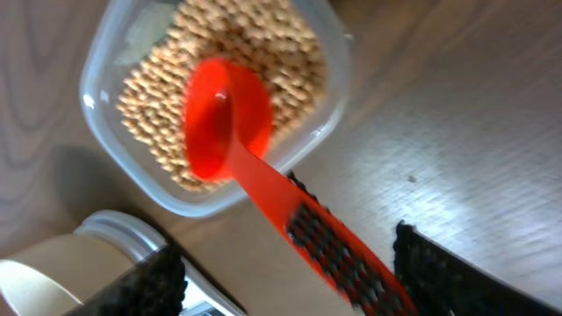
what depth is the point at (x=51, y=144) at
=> Roughly 13.2 inches
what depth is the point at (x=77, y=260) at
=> Roughly 10.5 inches
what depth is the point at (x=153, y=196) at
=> Roughly 7.5 inches
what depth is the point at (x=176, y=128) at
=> Roughly 7.6 inches
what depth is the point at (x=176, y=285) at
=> Roughly 3.8 inches
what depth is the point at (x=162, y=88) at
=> Roughly 7.4 inches
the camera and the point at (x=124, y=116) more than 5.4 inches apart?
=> Yes
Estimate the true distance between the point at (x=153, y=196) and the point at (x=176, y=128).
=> Roughly 1.9 inches
